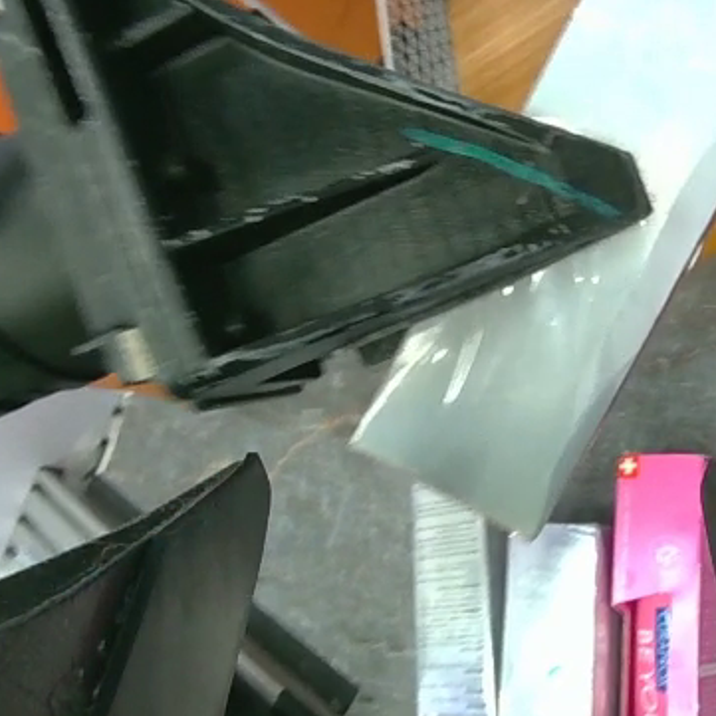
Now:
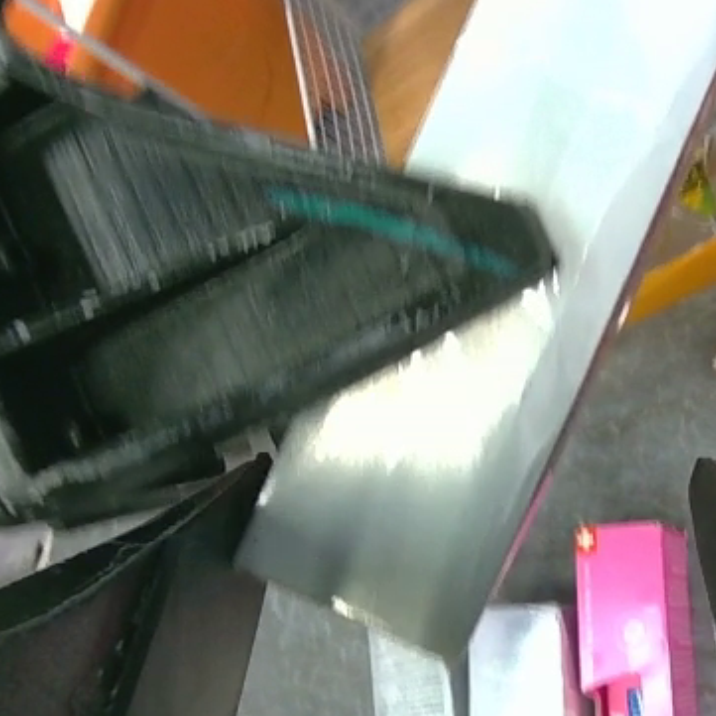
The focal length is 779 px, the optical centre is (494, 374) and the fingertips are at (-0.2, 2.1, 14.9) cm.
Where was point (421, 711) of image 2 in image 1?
[459, 614]
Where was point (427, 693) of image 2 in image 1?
[466, 597]
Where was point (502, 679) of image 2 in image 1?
[539, 589]
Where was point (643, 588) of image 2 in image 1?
[681, 514]
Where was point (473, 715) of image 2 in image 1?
[508, 620]
